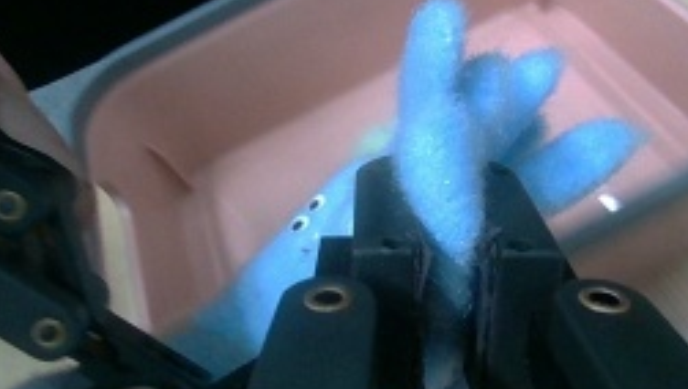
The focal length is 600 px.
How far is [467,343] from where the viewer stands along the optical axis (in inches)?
3.39

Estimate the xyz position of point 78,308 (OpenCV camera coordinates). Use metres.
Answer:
(-0.038, 0.016, 0.087)

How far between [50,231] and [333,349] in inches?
2.16

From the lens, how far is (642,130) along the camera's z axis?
10.91 inches

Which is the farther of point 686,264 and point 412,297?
point 686,264

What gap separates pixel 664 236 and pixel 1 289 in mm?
208

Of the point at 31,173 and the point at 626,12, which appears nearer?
the point at 31,173

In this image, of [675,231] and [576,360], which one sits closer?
[576,360]

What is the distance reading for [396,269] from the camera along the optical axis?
0.254ft

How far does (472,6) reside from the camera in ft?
1.092

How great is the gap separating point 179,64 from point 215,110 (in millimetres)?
34

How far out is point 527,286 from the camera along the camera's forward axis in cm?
7.5

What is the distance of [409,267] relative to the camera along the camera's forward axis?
0.078 m

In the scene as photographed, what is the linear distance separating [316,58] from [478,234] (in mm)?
254

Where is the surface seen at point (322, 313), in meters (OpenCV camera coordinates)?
(-0.002, 0.014, 0.069)

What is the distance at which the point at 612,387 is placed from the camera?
0.183ft

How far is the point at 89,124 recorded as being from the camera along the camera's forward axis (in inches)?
11.26

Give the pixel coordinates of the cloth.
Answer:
(445,99)
